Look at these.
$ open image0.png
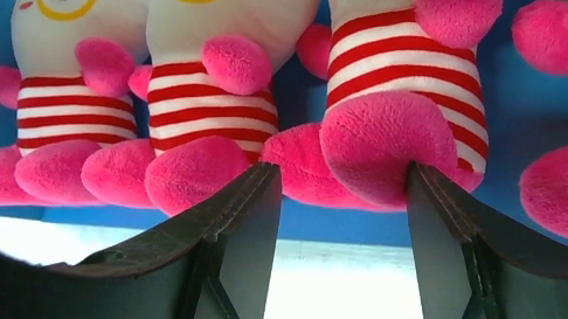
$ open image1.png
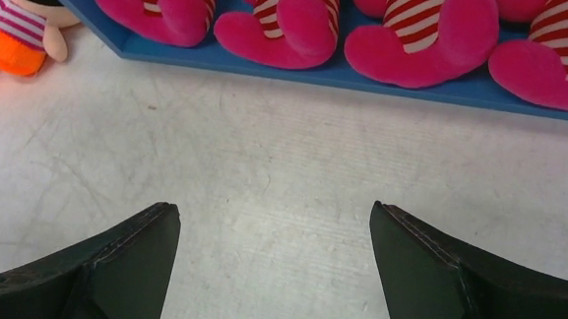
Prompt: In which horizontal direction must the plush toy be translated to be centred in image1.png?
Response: left

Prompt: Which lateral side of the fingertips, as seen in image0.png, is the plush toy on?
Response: left

